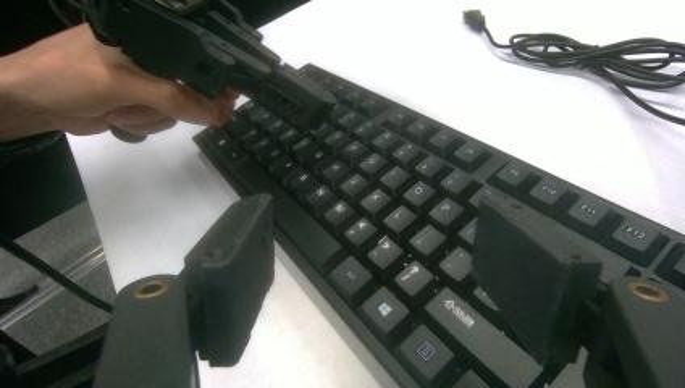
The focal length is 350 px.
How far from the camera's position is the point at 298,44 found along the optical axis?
0.405m

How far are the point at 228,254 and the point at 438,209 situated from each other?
5.16 inches

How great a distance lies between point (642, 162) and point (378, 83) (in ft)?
0.645

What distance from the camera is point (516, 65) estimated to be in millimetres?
284

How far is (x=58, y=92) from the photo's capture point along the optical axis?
0.638 feet

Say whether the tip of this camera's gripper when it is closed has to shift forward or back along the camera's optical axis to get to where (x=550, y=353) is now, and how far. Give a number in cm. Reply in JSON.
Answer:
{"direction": "back", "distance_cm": 4.1}

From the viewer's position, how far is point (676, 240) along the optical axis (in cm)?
14.2

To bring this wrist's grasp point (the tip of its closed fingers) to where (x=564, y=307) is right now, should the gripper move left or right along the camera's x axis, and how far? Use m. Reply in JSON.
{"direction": "right", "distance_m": 0.034}

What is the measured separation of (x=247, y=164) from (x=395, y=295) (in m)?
0.142

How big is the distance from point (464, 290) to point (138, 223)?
0.760 feet

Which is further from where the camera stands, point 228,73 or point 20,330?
point 20,330

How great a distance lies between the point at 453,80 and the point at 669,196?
0.543 feet

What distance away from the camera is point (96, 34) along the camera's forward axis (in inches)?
6.85

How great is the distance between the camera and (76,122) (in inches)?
8.41

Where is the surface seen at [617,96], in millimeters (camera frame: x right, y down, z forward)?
(188, -67, 236)

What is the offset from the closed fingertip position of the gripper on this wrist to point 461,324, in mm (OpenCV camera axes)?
(40, 44, 29)

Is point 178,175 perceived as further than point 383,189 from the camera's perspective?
Yes

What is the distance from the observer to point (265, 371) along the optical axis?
6.57 inches

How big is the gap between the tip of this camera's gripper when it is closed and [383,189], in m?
0.092

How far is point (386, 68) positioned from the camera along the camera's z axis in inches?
12.83

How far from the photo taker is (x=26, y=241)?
4.299 ft

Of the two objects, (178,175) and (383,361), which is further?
(178,175)

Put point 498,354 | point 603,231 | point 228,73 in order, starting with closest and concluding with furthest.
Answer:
point 498,354 < point 603,231 < point 228,73

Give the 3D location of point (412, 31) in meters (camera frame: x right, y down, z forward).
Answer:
(0.075, -0.171, 0.365)

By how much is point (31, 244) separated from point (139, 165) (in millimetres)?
1393

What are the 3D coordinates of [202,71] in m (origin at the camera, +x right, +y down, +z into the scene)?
(-0.073, -0.065, 0.185)

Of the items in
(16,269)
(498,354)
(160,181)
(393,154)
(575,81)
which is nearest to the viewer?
(498,354)
